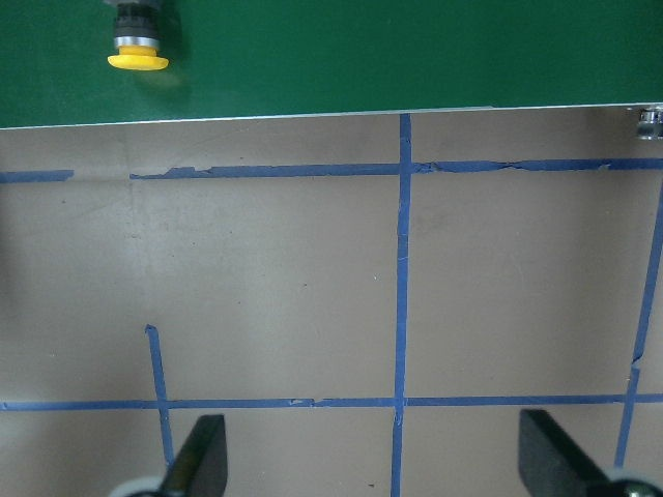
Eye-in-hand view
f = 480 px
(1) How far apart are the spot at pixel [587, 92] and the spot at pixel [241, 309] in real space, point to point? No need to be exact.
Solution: 35 cm
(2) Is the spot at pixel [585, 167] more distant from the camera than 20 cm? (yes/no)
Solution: yes
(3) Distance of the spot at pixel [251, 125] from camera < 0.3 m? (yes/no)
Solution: no
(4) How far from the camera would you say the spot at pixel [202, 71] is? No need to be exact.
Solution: 35 cm
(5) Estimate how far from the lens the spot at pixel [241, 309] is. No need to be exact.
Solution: 47 cm
